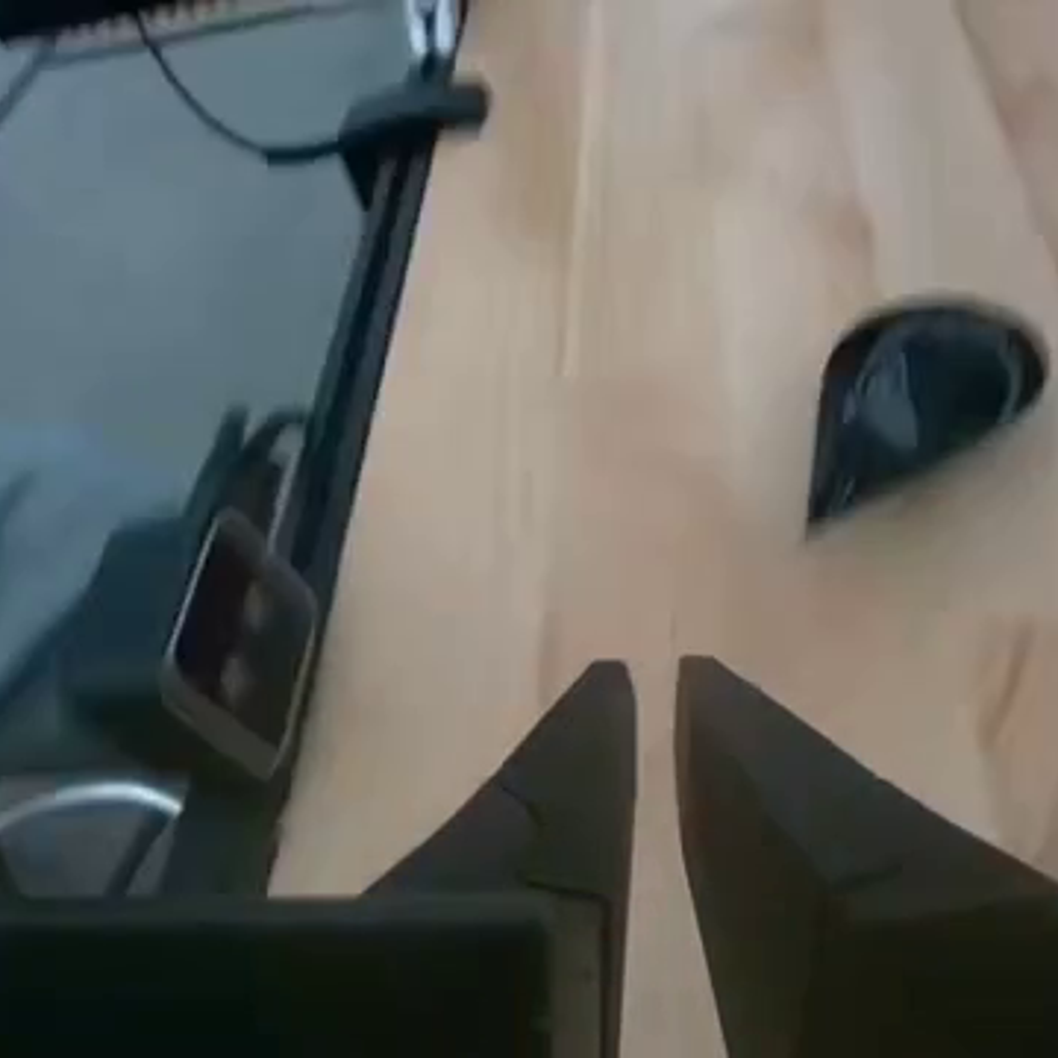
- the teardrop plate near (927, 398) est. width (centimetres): 6.0
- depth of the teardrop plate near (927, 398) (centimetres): 23.3
